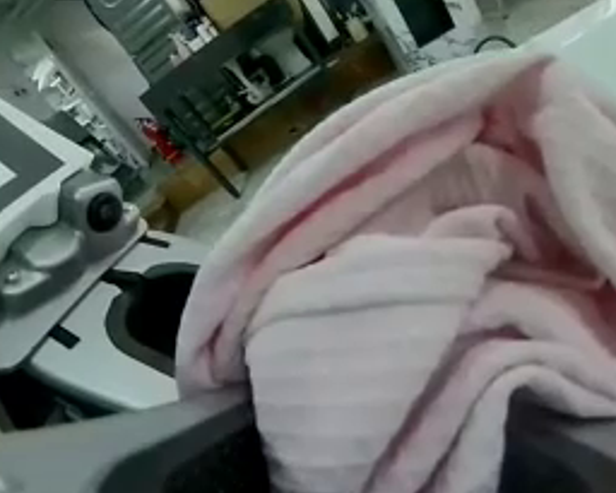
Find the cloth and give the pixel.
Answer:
[439, 294]

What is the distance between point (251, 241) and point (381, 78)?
8.615ft

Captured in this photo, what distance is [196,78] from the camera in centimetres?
193.1

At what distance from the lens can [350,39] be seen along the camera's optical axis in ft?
7.768

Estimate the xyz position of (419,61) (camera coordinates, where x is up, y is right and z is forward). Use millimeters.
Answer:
(1096, 636, 1900)

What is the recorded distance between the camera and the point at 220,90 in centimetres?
256.8

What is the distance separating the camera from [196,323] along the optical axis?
0.088m

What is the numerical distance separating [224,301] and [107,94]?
203.86 inches

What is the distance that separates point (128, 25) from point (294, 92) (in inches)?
56.60

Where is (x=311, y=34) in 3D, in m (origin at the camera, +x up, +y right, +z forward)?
(1.576, -0.017, 2.466)

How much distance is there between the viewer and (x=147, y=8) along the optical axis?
2.254 meters

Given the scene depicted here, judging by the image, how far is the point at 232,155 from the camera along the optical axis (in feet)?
8.696

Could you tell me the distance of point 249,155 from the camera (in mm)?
2692

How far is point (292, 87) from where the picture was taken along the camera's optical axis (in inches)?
81.00
